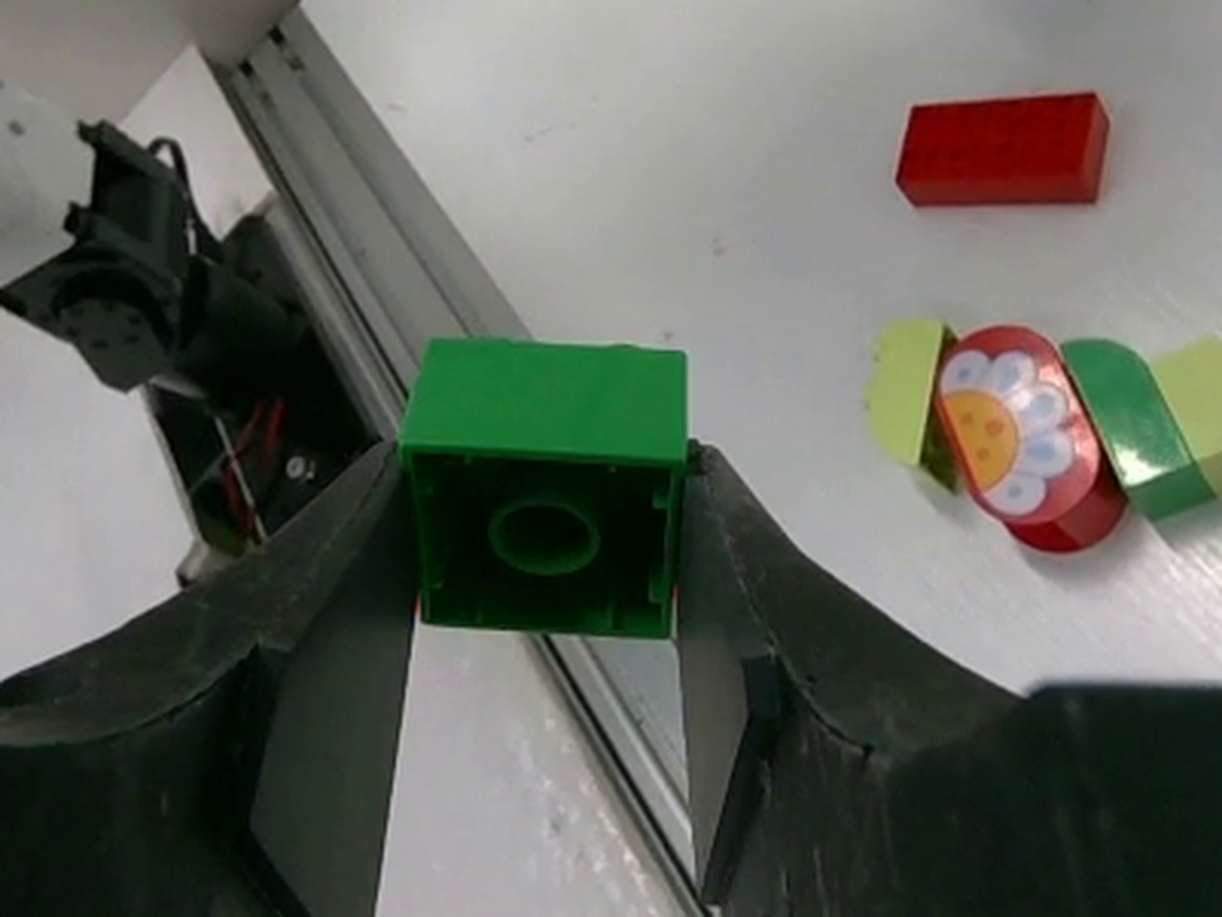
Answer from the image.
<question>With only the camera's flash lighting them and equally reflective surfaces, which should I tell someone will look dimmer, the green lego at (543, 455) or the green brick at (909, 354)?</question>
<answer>The green brick</answer>
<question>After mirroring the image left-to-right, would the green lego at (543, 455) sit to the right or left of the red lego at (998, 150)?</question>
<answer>Right</answer>
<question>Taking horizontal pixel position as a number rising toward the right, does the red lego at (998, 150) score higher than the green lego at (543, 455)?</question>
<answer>Yes</answer>
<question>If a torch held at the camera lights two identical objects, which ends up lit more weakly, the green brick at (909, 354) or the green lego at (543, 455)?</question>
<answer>The green brick</answer>
